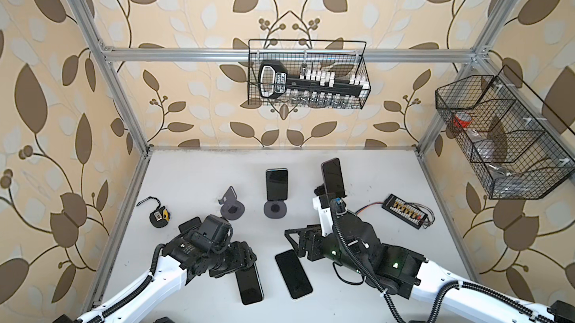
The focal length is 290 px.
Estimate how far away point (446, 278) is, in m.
0.49
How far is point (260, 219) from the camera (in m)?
1.02
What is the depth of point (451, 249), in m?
0.95
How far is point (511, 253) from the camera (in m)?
0.82
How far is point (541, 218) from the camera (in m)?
0.73
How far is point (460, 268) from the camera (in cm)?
90.6
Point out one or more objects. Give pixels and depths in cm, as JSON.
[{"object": "silver-edged black phone", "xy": [298, 285], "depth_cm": 85.6}, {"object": "yellow black tape measure", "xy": [162, 216], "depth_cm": 98.9}, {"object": "black circuit board with wires", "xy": [403, 209], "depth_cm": 101.7}]
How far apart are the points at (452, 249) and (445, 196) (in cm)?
25.7
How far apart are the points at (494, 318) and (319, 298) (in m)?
0.47
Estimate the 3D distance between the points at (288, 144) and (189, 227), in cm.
58.4
